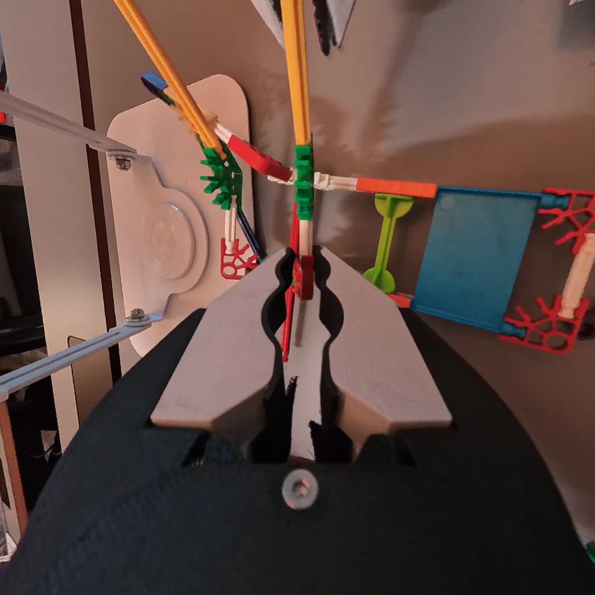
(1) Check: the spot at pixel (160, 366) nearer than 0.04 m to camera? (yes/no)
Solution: no
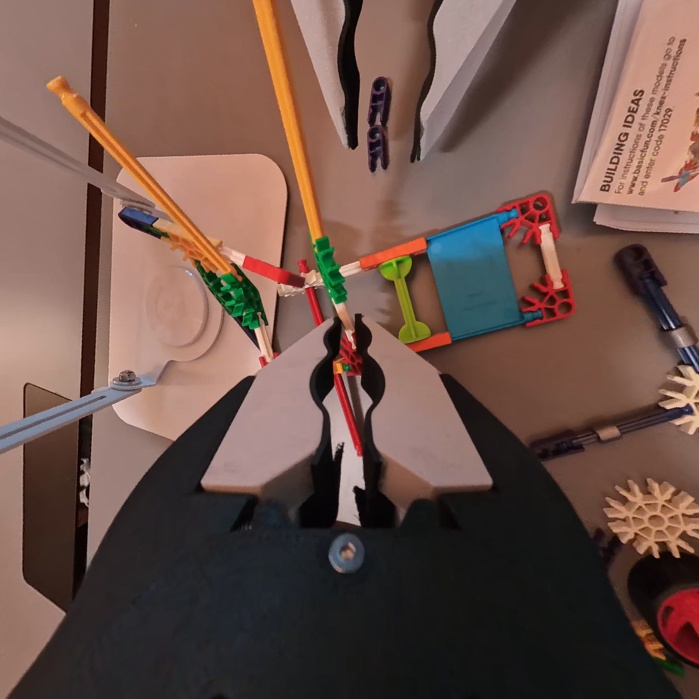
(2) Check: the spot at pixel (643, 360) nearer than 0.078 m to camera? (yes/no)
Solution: no
